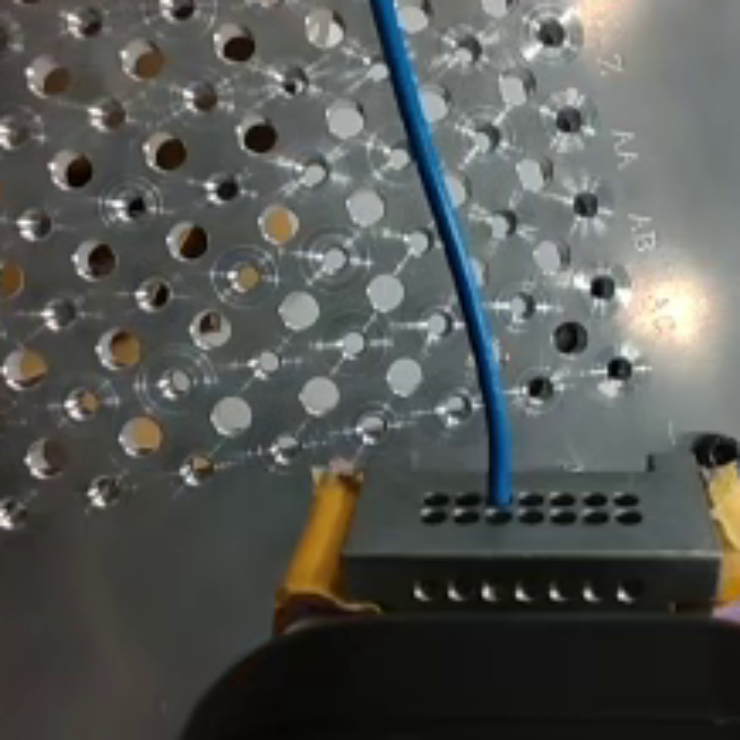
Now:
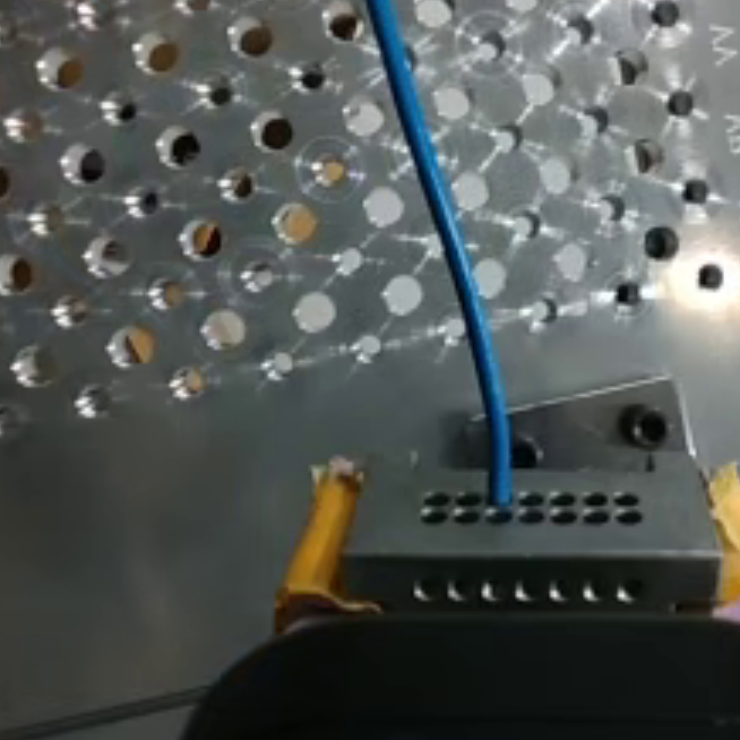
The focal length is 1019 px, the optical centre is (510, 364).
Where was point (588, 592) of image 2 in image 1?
moved
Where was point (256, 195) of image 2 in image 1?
[172, 302]
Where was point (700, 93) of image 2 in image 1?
[605, 194]
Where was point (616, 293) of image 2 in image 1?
[528, 387]
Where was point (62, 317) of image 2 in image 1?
out of view
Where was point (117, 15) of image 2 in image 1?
[32, 132]
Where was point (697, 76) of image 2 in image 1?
[601, 178]
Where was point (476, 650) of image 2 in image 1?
on the gripper
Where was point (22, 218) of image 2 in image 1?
out of view
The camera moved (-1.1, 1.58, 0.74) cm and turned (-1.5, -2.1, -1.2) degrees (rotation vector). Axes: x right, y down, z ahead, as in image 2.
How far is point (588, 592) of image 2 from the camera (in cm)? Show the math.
Same point in image 1: it moved, so can't triangulate
Estimated depth ≈ 10.9 cm
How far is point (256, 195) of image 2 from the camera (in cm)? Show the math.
Same point in image 1: (172, 302)
Lens distortion: small
Without the rotation = (172, 302) rotated by (1.5, 2.1, 1.2) degrees = (214, 269)
Disparity in y = 269 - 195 = 74 px
Pixels from centre = 269 - 364 = -95 px
Depth = (focal length × move down - pixels from centre × move ahead) / disparity = (1019 × 1.58 - (-95) × 0.74) / 74 = (1610.02 - (-70.3)) / 74 = 1680.32 / 74 = 22.7 cm
